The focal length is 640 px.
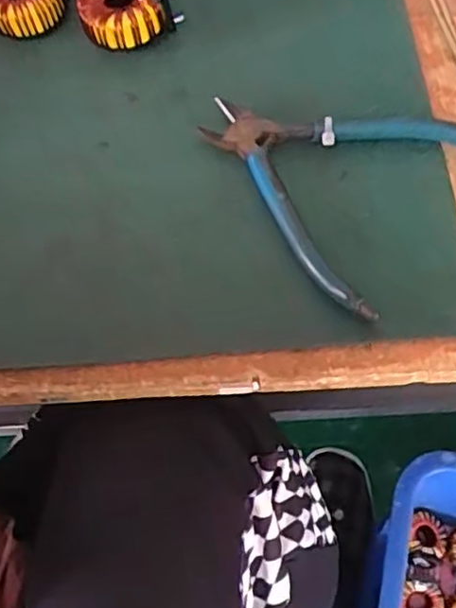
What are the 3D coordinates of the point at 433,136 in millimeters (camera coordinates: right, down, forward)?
(106, -86, 327)

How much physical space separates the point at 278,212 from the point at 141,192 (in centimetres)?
7.6

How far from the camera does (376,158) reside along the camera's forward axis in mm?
334

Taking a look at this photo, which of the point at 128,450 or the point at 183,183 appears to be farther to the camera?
the point at 183,183

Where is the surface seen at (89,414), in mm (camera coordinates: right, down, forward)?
(-67, 53, 309)

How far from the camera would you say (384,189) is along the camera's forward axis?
32.8cm

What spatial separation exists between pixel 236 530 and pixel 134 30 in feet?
0.895

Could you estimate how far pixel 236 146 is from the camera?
335 mm

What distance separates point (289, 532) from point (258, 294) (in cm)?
13.2

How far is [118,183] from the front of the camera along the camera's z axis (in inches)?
13.39

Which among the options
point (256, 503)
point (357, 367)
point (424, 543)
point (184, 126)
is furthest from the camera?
point (424, 543)

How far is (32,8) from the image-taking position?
0.365 m

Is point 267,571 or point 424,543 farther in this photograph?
point 424,543

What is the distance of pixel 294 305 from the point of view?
308mm

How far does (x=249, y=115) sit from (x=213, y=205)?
5.1 centimetres

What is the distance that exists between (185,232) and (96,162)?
6.6 centimetres

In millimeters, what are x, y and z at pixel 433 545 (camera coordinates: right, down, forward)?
(200, 235, 604)

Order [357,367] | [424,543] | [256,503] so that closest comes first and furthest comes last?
[357,367]
[256,503]
[424,543]

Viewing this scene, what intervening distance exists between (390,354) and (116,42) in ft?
0.773

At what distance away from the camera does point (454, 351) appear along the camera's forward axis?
28.5 cm

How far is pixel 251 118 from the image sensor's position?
0.336m

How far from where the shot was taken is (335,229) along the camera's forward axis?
0.322m

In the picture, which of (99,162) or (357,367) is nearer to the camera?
(357,367)
